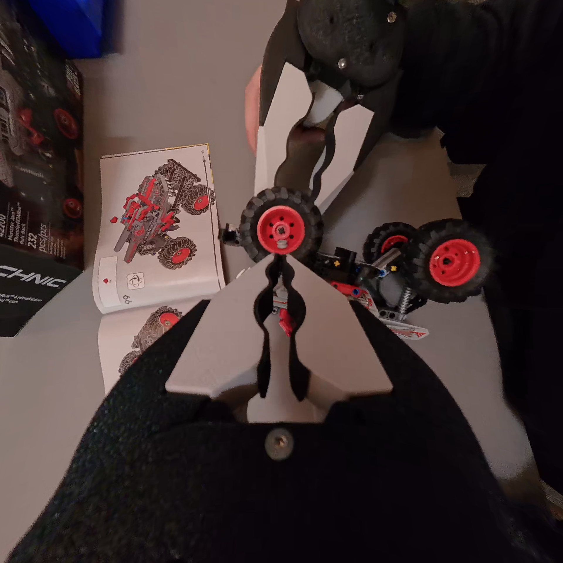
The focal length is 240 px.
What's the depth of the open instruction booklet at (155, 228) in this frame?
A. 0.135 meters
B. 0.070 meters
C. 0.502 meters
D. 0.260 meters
D
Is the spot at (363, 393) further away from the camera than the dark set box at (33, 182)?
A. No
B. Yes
A
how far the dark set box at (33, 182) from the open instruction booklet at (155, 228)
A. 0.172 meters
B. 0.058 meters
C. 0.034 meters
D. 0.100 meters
D
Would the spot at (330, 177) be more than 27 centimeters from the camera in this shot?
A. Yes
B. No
B
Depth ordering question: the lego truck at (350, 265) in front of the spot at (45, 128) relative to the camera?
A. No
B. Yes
B
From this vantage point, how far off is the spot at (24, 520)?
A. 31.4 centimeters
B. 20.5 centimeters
B
